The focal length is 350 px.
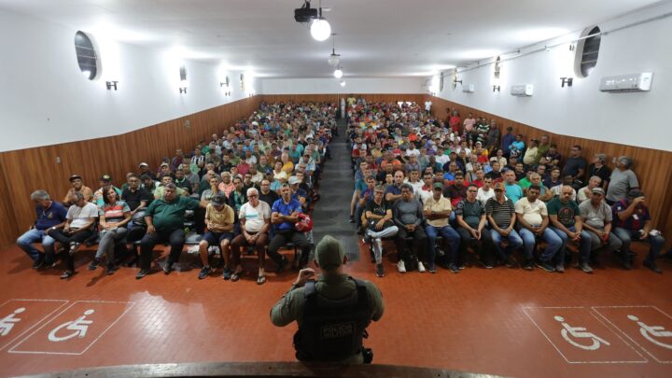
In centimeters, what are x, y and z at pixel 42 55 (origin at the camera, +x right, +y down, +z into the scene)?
(-517, -235, 611)

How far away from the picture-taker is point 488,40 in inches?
348

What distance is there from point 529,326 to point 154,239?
194 inches

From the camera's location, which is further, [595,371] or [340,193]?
[340,193]

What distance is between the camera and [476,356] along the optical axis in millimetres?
3307

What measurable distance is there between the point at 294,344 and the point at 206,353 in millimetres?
1882

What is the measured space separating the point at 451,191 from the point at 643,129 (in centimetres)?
334

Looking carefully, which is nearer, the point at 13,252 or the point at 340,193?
the point at 13,252

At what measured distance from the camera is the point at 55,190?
6324 mm

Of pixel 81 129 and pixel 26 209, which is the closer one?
pixel 26 209

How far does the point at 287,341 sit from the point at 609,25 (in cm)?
793

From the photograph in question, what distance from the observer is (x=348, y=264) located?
5.25m

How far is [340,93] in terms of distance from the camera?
29.2 m

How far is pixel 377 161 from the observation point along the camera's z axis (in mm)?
8211

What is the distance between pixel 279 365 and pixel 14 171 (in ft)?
21.0

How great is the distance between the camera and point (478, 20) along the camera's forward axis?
635 cm

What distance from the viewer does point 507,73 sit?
1128 centimetres

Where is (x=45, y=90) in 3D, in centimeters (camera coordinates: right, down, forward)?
(-518, -176, 618)

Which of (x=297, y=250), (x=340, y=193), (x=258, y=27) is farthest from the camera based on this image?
(x=340, y=193)

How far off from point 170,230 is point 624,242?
661cm

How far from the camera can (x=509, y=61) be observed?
1116 cm

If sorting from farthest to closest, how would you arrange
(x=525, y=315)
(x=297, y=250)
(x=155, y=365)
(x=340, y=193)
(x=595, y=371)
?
(x=340, y=193) > (x=297, y=250) > (x=525, y=315) > (x=595, y=371) > (x=155, y=365)

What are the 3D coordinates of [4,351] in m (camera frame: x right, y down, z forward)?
(-3.29, 1.61, 3.43)
